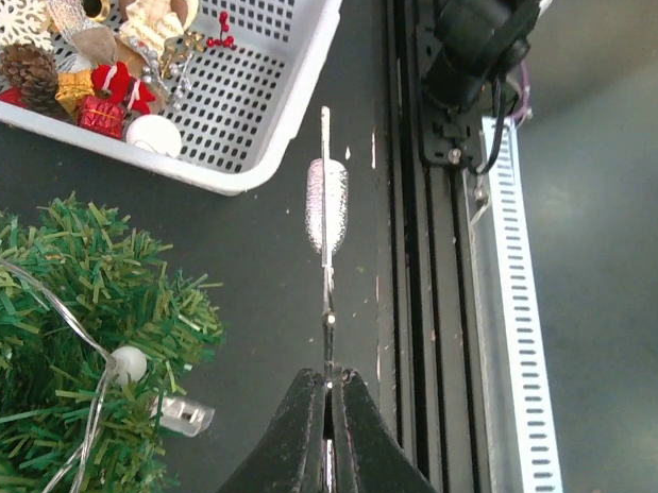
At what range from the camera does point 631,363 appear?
43.1cm

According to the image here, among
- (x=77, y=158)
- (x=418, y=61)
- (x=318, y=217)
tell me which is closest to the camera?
(x=318, y=217)

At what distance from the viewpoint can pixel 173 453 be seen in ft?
1.12

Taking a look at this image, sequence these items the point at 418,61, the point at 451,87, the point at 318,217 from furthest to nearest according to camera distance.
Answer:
the point at 418,61, the point at 451,87, the point at 318,217

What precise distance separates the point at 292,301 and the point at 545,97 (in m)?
0.42

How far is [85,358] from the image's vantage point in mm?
156

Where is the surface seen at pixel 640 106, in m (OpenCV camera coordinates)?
(0.416, -0.187, 0.552)

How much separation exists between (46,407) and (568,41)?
2.264 ft

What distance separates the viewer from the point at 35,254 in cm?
15.1

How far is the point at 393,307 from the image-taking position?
420mm

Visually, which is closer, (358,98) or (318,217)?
(318,217)

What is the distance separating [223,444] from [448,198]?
331 millimetres

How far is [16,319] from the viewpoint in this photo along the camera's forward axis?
144 millimetres

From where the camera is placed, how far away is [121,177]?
1.339ft

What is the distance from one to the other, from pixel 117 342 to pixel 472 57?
14.70 inches

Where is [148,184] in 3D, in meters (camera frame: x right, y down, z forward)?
(-0.178, -0.061, 0.410)

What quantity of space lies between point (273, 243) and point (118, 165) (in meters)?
0.17

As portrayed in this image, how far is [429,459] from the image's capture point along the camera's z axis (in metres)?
0.37

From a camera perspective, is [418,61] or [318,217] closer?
[318,217]

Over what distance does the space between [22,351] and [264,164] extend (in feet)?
0.67

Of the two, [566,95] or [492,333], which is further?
[566,95]

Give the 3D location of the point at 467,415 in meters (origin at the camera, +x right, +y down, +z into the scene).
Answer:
(0.130, 0.160, 0.392)

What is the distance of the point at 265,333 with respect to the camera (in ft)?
1.26
